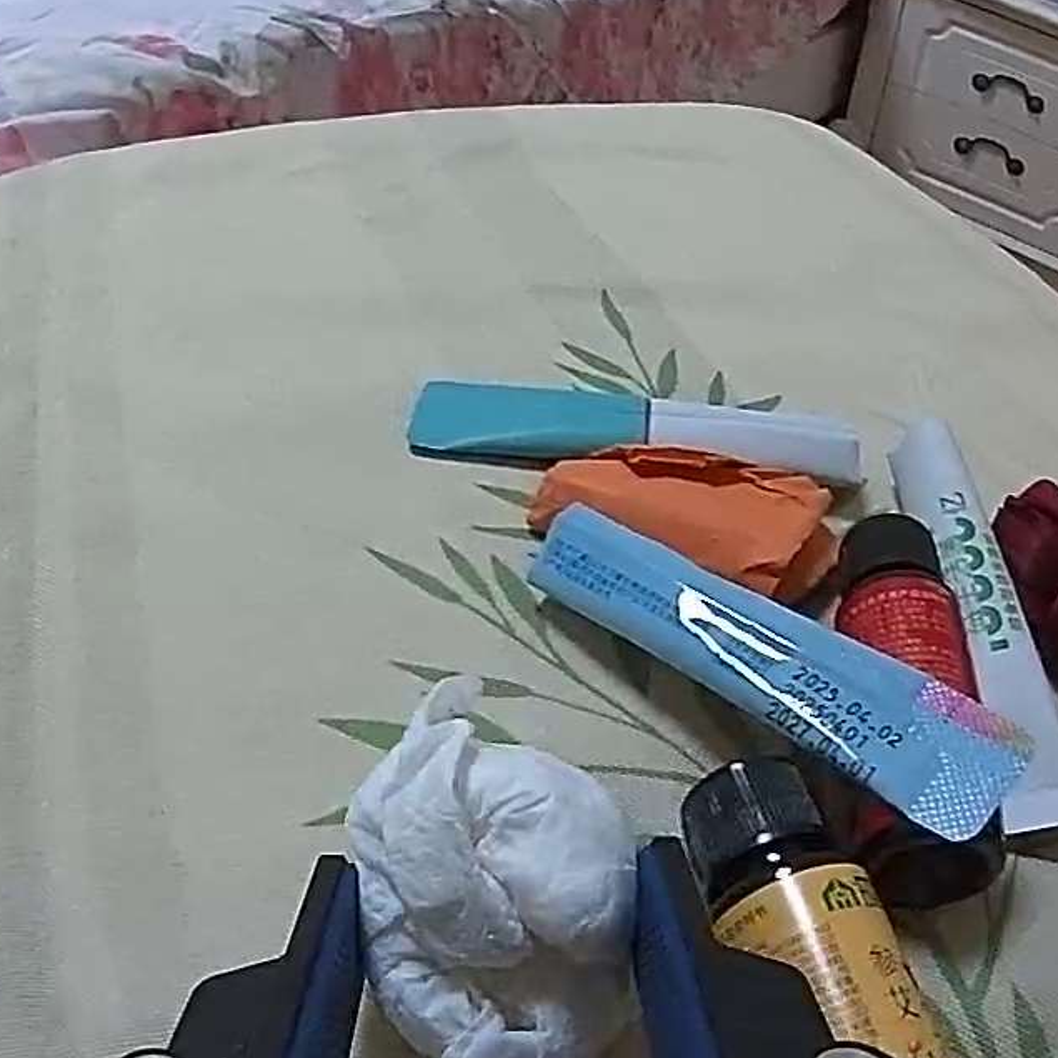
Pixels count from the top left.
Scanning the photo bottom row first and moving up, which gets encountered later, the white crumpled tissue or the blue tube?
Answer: the blue tube
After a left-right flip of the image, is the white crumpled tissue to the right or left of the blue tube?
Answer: right
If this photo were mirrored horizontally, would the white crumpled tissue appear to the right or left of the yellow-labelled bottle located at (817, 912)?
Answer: right
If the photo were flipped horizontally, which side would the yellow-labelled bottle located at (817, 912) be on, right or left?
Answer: left
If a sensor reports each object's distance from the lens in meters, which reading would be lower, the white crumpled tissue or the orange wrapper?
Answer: the white crumpled tissue
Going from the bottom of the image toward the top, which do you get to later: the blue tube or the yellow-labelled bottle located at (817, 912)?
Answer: the blue tube
